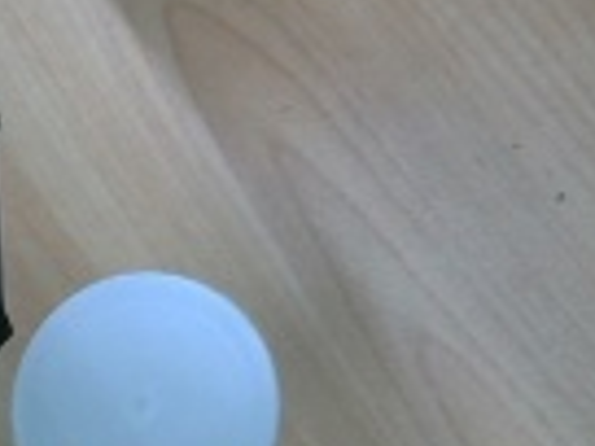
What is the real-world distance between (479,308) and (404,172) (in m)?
0.032

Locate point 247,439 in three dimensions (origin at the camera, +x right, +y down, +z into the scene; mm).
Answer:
(-8, 32, 144)

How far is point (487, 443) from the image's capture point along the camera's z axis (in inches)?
7.89

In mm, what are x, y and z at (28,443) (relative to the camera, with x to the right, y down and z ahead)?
(-40, 33, 144)

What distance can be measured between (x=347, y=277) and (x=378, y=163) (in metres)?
0.025

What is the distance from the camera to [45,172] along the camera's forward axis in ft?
0.654

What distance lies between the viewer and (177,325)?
14.7 centimetres

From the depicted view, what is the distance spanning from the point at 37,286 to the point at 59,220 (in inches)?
0.56

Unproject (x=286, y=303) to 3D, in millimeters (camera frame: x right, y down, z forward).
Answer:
(-3, 16, 200)

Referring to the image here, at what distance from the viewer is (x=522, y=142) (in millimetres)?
207

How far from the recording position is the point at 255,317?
200 millimetres

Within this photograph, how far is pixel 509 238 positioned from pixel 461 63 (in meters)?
0.039

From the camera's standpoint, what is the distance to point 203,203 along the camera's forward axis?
201 millimetres

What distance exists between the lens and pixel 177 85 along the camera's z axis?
0.666 feet

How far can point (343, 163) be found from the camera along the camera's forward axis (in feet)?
0.670

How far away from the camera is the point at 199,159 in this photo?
0.202 metres
